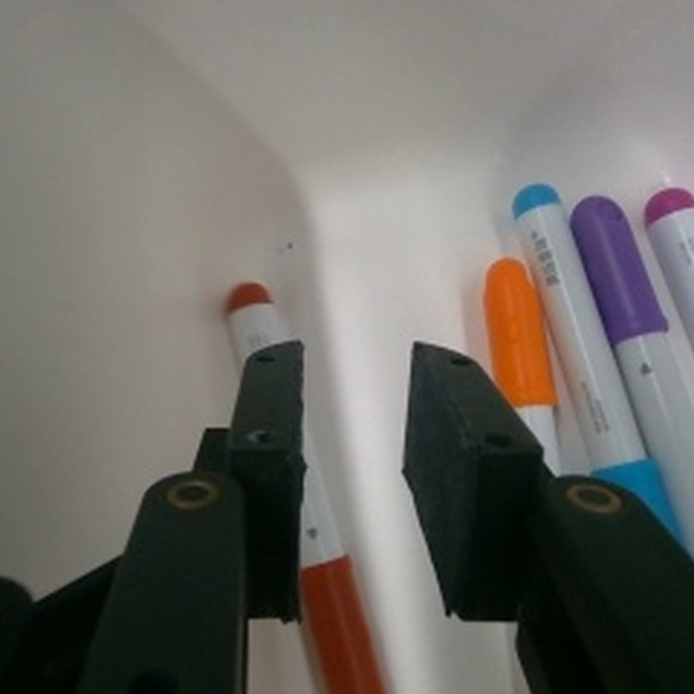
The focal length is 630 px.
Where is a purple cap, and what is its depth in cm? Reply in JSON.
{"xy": [620, 281], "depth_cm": 18.5}
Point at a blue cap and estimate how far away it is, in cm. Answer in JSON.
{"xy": [536, 195], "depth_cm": 19.8}
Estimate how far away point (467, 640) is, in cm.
18.2
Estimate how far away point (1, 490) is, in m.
0.08
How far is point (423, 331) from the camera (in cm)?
20.4
